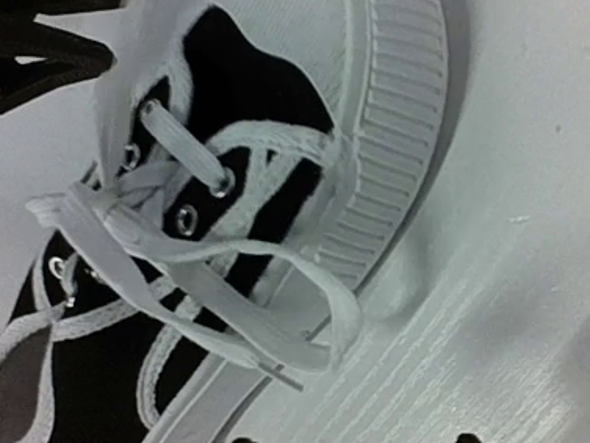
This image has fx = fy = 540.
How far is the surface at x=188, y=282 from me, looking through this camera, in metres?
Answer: approx. 0.139 m
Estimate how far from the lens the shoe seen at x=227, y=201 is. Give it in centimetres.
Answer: approx. 14.2 cm
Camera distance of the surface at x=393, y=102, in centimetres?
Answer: approx. 13.2 cm
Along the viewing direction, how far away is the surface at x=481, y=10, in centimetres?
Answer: approx. 14.3 cm
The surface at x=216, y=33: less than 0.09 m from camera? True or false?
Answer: false
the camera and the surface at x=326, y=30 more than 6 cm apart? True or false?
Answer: true
